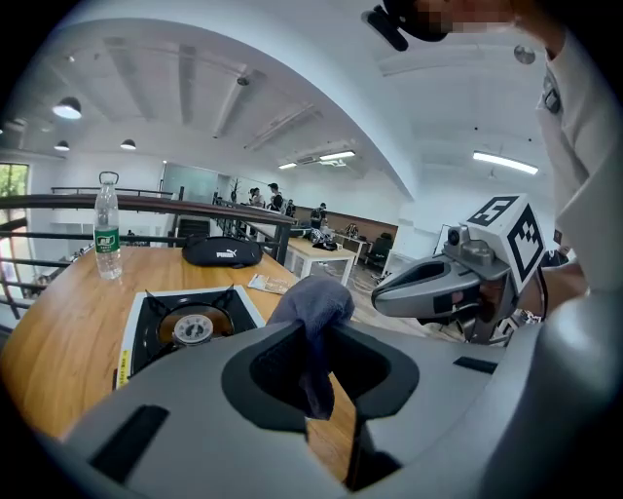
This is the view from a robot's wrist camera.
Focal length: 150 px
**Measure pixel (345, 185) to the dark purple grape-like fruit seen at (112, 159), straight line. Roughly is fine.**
no dark purple grape-like fruit in this image

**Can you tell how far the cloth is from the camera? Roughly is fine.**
4 inches

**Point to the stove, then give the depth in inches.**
(190, 327), 8 inches

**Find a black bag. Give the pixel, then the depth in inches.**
(223, 251), 23 inches

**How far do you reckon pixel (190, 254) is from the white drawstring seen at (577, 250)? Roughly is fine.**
white drawstring not found

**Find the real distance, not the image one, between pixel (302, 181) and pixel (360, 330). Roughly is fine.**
235 inches

